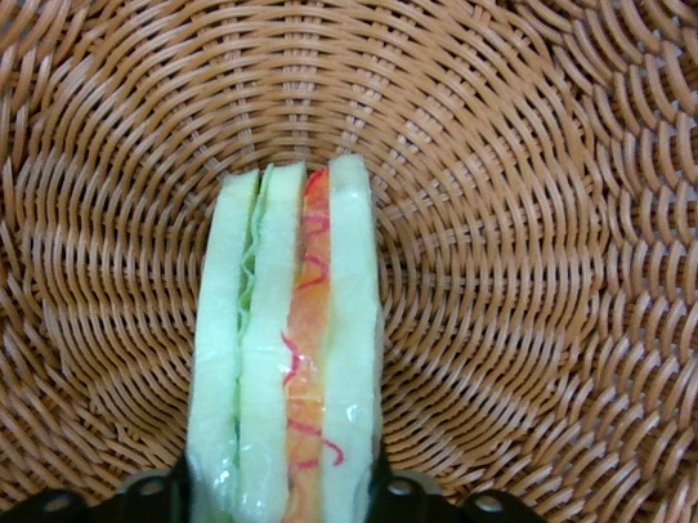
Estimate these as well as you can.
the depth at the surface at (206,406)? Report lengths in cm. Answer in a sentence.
I'd estimate 12.6 centimeters.
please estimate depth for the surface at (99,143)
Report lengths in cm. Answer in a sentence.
I'd estimate 17.4 centimeters.
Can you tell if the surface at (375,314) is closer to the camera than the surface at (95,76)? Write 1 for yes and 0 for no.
1
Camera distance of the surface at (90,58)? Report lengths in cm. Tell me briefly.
About 16.9 centimeters.
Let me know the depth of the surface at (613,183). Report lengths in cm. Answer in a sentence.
I'd say 17.4 centimeters.
